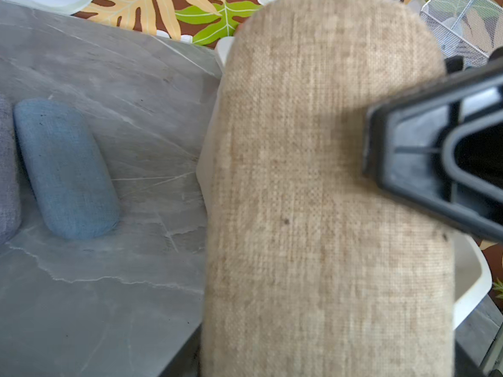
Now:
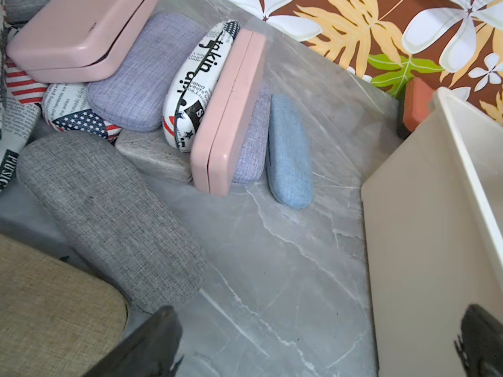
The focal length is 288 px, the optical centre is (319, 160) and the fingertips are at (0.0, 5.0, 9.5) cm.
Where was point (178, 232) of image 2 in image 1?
out of view
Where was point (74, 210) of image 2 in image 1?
out of view
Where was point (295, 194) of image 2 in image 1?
[83, 222]
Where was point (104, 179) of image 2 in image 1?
out of view
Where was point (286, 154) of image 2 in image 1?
[56, 178]
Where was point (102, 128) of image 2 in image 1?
out of view
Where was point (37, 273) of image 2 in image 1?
out of view
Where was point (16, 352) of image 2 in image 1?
out of view
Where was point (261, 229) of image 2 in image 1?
[49, 284]
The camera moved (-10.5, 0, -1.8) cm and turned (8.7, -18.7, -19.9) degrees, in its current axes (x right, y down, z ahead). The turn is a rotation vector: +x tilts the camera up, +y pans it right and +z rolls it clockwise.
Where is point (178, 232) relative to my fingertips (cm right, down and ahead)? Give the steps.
Match in image 1: out of view, so can't triangulate
Estimated depth ~ 23.1 cm
Right of the camera ~ -11.3 cm
Down from the camera ~ 5.5 cm
From the fingertips = (right, down, depth) - fingertips = (-11.3, 5.5, 23.1) - (0.0, 5.0, 9.5) = (-11.3, 0.5, 13.6) cm
Between the fingers? no
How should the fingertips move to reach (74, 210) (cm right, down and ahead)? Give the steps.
Match in image 1: out of view, so can't triangulate
Estimated depth ~ 20.1 cm
Right of the camera ~ -17.1 cm
Down from the camera ~ 3.3 cm
From the fingertips = (right, down, depth) - fingertips = (-17.1, 3.3, 20.1) - (0.0, 5.0, 9.5) = (-17.1, -1.7, 10.6) cm
Between the fingers? no
